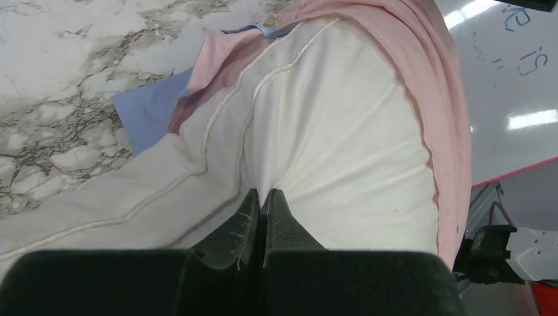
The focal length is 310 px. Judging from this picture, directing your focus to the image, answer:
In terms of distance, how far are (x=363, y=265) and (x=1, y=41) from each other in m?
0.38

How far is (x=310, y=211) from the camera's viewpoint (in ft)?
0.50

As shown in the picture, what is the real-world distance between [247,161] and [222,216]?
0.03 meters

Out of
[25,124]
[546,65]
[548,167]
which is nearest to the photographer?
[25,124]

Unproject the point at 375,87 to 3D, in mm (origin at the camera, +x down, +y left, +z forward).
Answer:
(-42, -57, 181)

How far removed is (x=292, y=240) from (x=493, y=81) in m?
0.64

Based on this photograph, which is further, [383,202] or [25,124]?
[25,124]

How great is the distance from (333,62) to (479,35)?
523mm

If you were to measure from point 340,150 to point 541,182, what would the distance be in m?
0.76

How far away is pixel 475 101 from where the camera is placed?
574 mm

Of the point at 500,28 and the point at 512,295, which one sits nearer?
the point at 500,28

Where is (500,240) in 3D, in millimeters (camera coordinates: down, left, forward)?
(132, -355, 484)

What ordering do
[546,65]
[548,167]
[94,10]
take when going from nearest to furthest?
[94,10] → [546,65] → [548,167]

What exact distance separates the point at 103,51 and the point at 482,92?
61.8 cm

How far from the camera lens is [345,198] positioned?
6.30 inches

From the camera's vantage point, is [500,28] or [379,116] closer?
[379,116]

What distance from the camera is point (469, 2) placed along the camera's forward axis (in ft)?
1.76

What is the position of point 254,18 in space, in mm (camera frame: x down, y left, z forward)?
(-194, 34, 428)

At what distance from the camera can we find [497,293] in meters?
0.69

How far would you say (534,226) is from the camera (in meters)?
0.73

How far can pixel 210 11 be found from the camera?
15.49 inches

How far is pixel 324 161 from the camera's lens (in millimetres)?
159

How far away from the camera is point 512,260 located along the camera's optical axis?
45.1cm
